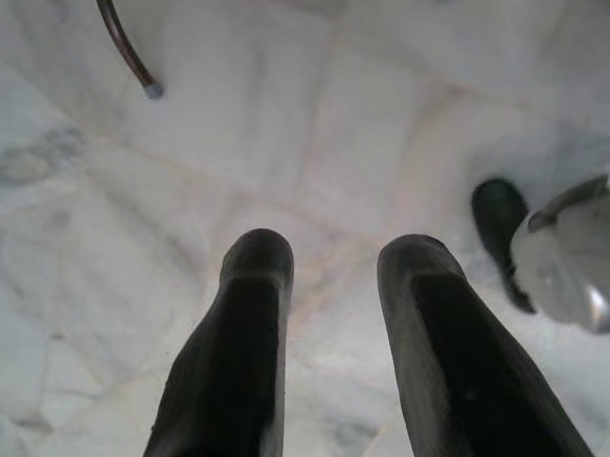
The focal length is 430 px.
Question: How far away does the surface at (34, 380) sit from the point where this was shot (cm)? Just the number.
Answer: 85.7

Question: Checking: how far is the surface at (545, 337) from my camera right now (cm)? Just the number.
Answer: 57.7

Question: What's the camera's distance to the surface at (105, 98) (cm)? Just the number.
Answer: 70.0

Question: how far the surface at (34, 380) from the surface at (48, 157)
Answer in cm. Just the number.
Answer: 45.7

Question: Tell me the distance between the surface at (545, 337) and the surface at (212, 180). Answer in cm. Just the number.
Answer: 53.3

